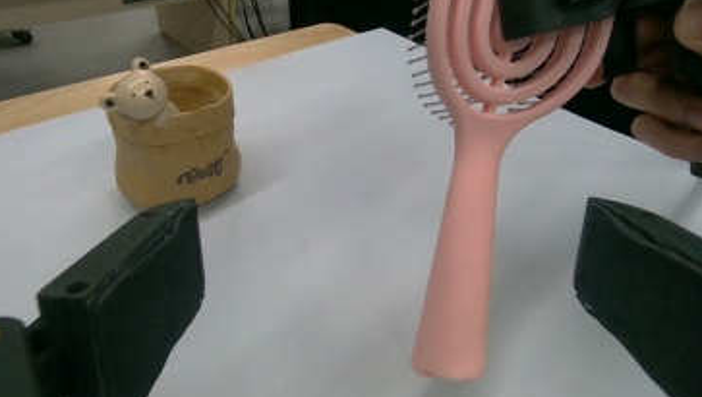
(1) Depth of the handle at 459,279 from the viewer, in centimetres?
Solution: 16.5 cm
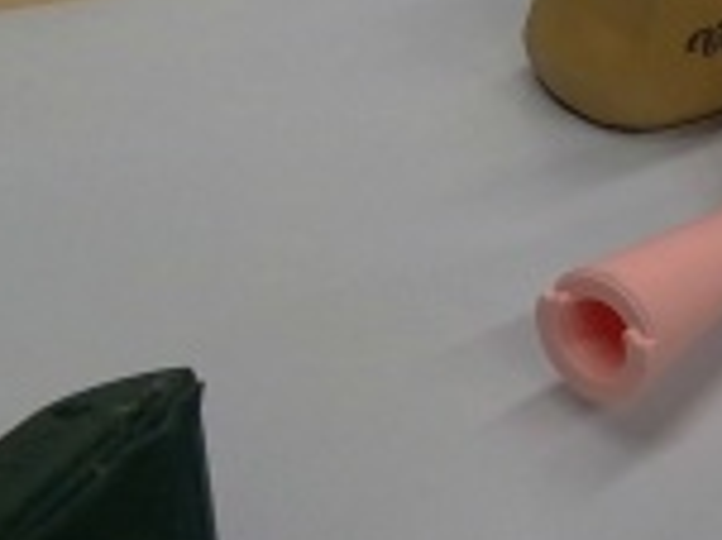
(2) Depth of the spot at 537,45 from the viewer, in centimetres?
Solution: 34.2 cm
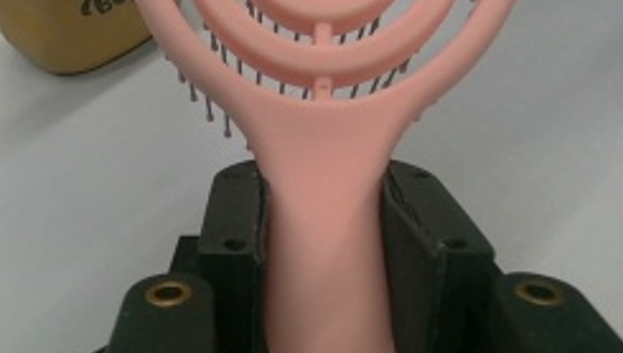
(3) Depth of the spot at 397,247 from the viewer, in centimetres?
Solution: 8.1 cm
